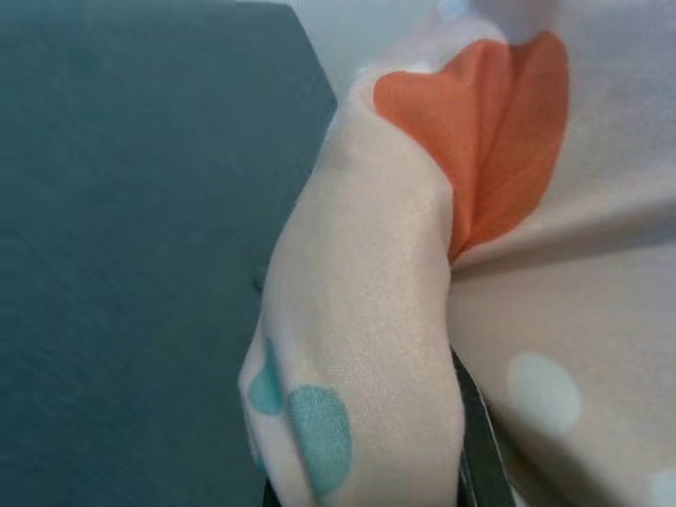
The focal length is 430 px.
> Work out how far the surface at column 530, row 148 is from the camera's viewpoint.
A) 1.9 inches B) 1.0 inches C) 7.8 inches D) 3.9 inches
D
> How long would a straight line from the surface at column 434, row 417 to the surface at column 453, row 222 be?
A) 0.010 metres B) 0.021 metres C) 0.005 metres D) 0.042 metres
D
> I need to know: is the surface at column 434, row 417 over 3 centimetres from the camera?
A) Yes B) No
A
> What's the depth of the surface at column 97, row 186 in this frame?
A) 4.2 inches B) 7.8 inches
B
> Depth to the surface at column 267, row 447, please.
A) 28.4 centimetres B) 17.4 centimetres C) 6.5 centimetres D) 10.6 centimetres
C
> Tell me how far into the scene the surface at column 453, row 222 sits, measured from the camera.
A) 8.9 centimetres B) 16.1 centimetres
A
